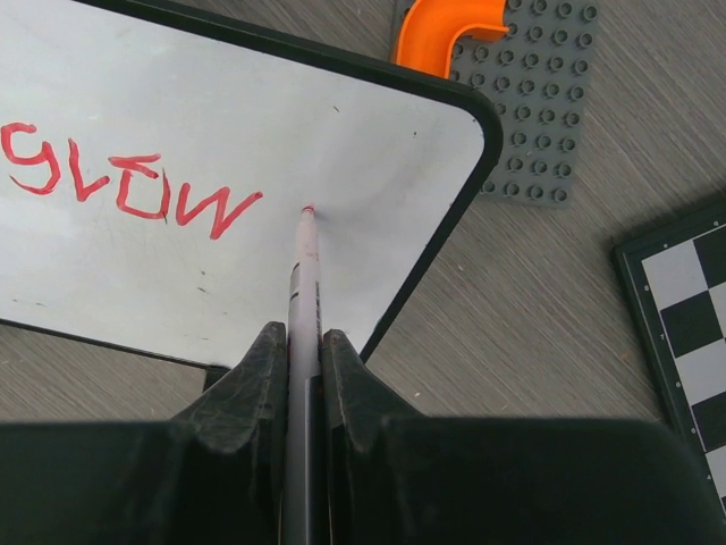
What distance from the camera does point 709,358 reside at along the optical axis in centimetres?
34.7

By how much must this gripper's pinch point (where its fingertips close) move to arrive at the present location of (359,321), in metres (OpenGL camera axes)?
(0.015, -0.004, -0.090)

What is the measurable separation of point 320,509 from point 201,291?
16.0 centimetres

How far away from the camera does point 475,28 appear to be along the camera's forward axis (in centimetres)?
29.7

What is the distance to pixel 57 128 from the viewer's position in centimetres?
15.9

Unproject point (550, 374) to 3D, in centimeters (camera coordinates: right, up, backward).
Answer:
(13.0, -7.1, -35.6)

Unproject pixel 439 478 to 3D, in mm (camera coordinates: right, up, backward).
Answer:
(5, -14, -34)

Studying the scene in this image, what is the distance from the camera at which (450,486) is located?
33mm

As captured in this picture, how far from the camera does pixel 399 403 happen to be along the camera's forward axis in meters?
0.09

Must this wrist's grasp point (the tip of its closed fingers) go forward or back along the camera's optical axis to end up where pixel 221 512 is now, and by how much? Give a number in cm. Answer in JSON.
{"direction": "back", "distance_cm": 9.7}

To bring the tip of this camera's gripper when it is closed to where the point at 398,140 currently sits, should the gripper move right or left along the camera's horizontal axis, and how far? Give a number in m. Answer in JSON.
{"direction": "right", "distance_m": 0.028}

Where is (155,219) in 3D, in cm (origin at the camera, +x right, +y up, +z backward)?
(-8.3, 2.1, -19.0)

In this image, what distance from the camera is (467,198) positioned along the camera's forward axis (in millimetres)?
172

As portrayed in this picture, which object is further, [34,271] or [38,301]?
[38,301]

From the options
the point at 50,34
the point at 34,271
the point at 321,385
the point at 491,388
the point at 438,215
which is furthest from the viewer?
the point at 491,388

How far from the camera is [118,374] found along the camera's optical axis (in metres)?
0.31

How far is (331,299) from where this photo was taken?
224 millimetres

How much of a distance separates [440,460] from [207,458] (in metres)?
0.02

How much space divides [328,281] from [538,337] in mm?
197

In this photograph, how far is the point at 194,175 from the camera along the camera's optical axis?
17.1 centimetres

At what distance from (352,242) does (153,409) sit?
0.21m

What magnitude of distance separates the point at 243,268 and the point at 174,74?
0.09 m

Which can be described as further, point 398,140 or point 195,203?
point 195,203

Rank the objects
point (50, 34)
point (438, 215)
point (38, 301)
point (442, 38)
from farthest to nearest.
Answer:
point (442, 38)
point (38, 301)
point (438, 215)
point (50, 34)

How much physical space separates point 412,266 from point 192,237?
0.298ft

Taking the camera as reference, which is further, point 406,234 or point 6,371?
point 6,371

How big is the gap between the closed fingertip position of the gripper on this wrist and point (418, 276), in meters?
0.07
